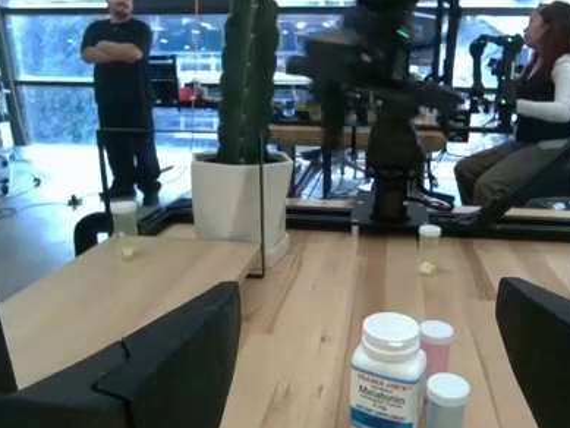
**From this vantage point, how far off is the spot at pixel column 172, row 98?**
4306mm

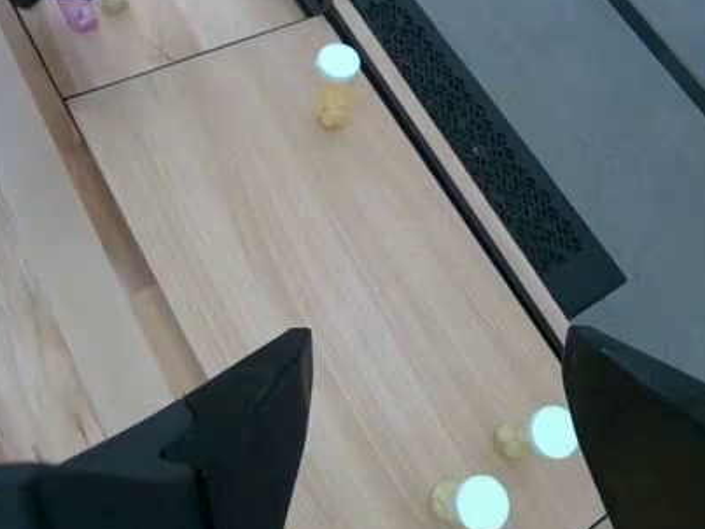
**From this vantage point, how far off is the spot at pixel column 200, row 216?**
376mm

